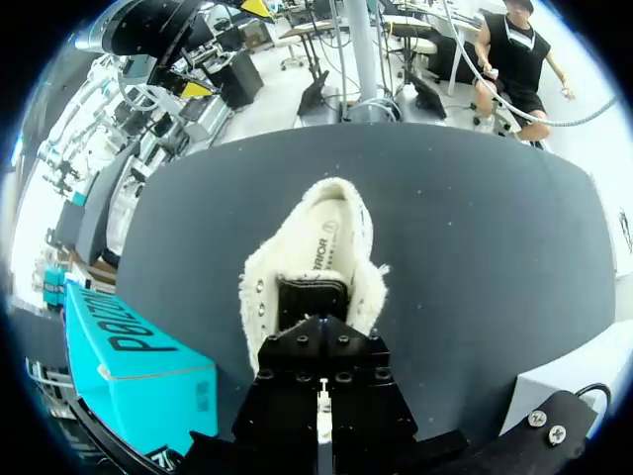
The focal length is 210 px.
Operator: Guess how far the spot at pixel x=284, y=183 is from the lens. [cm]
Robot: around 27.3 cm
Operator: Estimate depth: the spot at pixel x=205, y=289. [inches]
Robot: around 9.9 in
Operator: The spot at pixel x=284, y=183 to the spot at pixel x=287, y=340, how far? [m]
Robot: around 0.229 m
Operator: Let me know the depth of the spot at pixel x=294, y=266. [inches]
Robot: around 7.0 in
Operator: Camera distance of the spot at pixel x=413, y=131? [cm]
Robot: around 25.8 cm
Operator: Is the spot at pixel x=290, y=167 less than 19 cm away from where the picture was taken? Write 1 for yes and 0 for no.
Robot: 0
